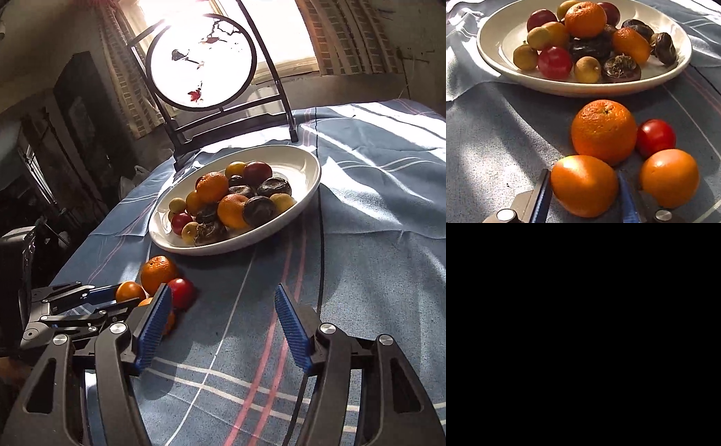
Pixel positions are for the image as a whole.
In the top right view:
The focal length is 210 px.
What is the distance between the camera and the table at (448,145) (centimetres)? 14.9
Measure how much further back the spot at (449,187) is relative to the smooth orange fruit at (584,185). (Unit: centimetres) 2.4
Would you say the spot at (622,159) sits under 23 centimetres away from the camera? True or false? true
